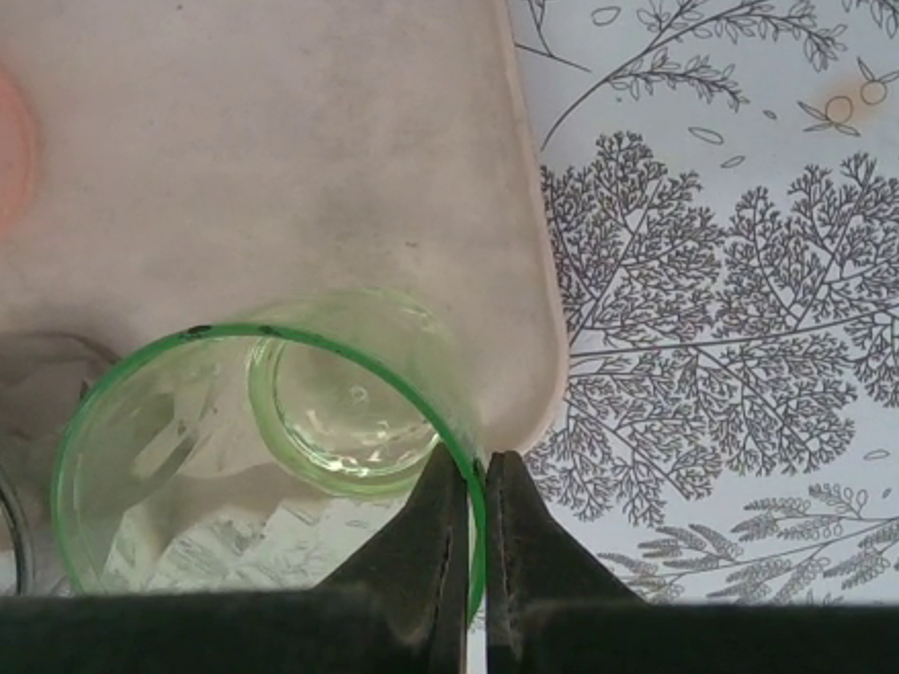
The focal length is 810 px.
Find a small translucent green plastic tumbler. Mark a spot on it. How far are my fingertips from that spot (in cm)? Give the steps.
Where the fingertips would meet: at (484, 467), depth: about 14.9 cm
Small translucent green plastic tumbler: at (240, 453), depth: about 17.7 cm
Forward = object depth - fingertip depth = 17.7 - 14.9 = 2.8 cm
Right of the fingertips: about -5.4 cm
Down from the fingertips: about 0.1 cm
Distance = sqrt(forward^2 + right^2 + down^2) = sqrt(2.8^2 + (-5.4)^2 + 0.1^2) = 6.1 cm
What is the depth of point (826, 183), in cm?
20.5
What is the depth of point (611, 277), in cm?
21.4
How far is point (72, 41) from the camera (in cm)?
20.2
